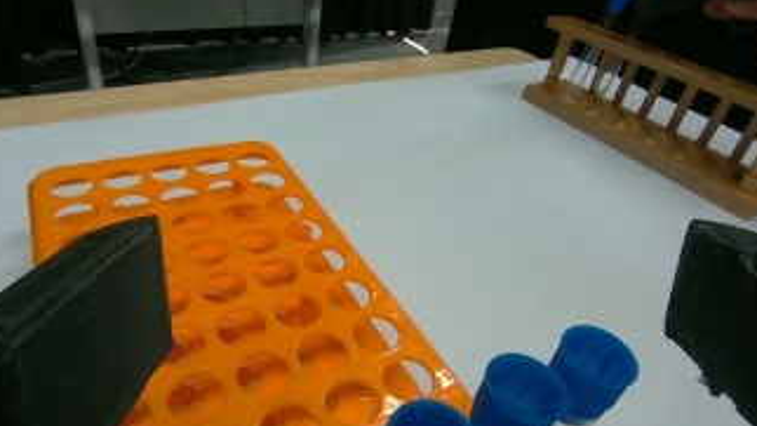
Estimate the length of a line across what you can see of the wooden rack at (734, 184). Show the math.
True span ≈ 8.8 cm
Opposite edges: (654, 167), (693, 63)
Apparent span = √((693 − 654)² + (167 − 63)²) = 111 px
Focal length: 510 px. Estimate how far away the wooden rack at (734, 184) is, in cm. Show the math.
Depth = focal length × true span / apparent span = 510 × 8.8 / 111 = 40.4 cm
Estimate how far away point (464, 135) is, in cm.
45.2
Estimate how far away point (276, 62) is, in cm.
216.4
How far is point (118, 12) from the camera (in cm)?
154.0
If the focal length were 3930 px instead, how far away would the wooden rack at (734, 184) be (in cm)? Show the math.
Depth = focal length × true span / apparent span = 3930 × 8.8 / 111 = 311.6 cm
